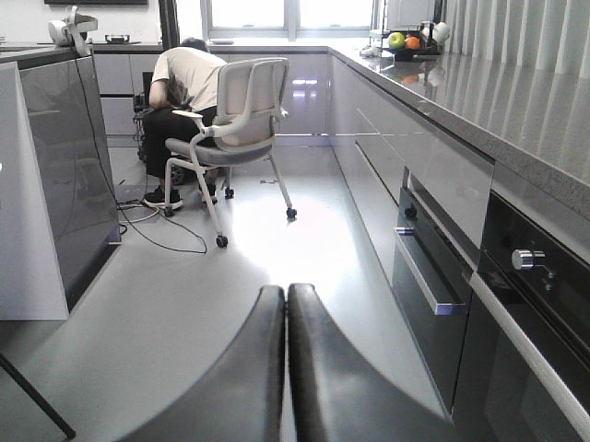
Of the point at column 221, row 110 and the point at column 334, row 202, the camera is farther from the point at column 334, row 202.
The point at column 326, row 245 appears at a camera distance of 224 cm.
Seen from the camera, the point at column 355, row 112 lies further off than the point at column 534, row 274 by about 170 cm.
The picture puts the point at column 97, row 176 at a depth of 200 cm.
